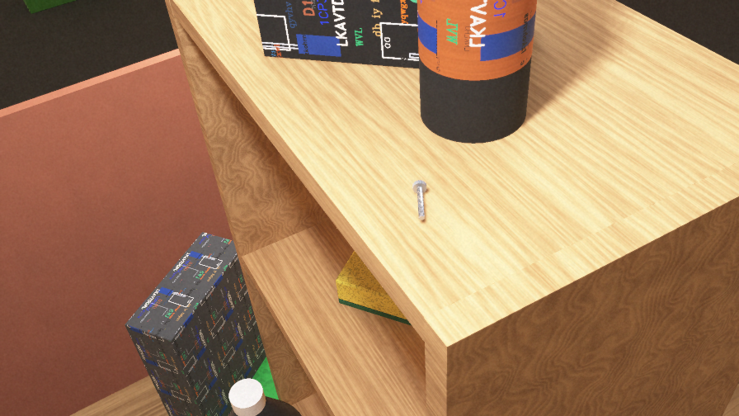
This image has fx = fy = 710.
**distance from camera to the point at column 712, row 165 in meters? Number only.**
0.359

**Which has more distance from the camera: the bolt at column 420, row 190 or the box at column 199, row 330?**
box

**What's the distance to the point at column 718, row 238 from the camera position in meters? Number only.**
0.358

**Which sits in front relative to the camera, the point at column 641, row 295 or the point at column 139, row 372?**
point at column 641, row 295

